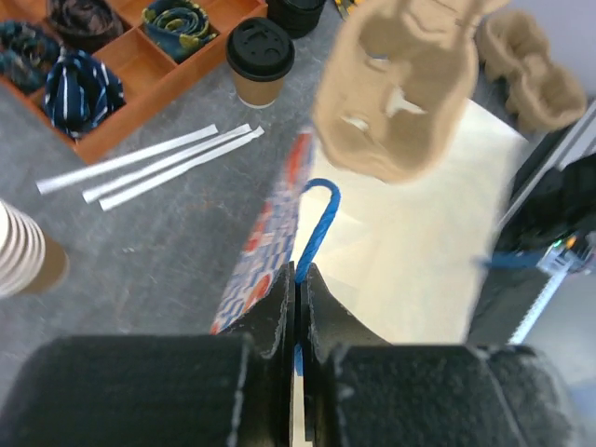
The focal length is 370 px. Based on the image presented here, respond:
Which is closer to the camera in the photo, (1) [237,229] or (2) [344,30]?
(2) [344,30]

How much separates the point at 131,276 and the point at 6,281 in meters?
0.139

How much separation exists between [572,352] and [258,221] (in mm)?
495

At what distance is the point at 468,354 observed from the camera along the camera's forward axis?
0.109ft

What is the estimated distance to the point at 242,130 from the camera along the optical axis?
53.3cm

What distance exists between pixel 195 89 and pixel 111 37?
122mm

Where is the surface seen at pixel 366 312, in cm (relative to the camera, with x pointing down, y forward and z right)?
(10.9, 45.4, 7.8)

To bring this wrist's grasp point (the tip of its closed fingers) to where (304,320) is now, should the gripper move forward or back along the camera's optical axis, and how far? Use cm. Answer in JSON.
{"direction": "back", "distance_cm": 6.2}

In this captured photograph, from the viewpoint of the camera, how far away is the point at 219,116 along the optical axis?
1.750 ft

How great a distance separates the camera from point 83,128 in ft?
1.444

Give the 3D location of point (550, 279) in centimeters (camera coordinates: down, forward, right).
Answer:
(8.5, 55.4, 38.0)

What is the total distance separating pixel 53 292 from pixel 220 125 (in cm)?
30.5

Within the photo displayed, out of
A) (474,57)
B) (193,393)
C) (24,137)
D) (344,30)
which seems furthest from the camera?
(24,137)

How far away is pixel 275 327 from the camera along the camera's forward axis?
83 mm

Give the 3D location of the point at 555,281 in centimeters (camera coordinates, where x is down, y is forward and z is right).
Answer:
(8.8, 55.5, 38.7)

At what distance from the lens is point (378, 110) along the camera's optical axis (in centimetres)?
26.1

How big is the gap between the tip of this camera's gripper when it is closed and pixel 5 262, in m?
0.302

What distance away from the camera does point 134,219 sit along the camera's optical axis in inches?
18.65

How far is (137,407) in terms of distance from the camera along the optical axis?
1.20 inches

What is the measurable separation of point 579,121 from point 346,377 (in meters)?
0.823

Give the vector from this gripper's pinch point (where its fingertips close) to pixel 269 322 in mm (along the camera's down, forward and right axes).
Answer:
(4, -64, -6)

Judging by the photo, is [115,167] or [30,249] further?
[115,167]

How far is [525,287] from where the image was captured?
1.778 feet

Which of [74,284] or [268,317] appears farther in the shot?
[74,284]

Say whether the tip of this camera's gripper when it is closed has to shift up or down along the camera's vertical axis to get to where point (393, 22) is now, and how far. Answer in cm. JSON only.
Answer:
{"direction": "up", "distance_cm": 13.8}

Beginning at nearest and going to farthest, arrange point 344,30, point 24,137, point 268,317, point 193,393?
point 193,393 < point 268,317 < point 344,30 < point 24,137

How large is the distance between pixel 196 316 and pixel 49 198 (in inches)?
9.52
